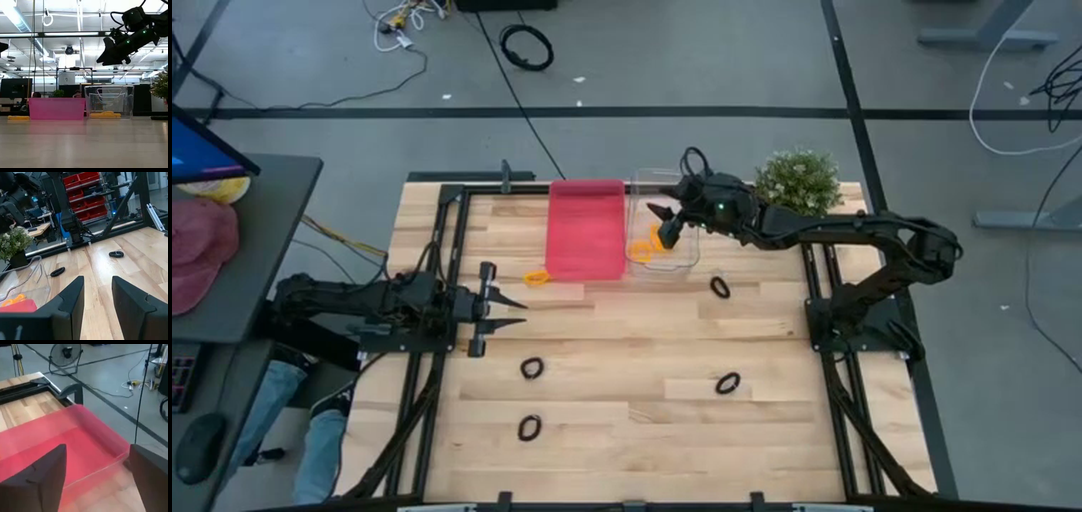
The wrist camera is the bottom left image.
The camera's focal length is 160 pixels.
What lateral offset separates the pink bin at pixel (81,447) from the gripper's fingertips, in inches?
0.7 in to the left
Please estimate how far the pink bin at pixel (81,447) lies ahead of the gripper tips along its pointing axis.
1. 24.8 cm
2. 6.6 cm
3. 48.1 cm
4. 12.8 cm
1
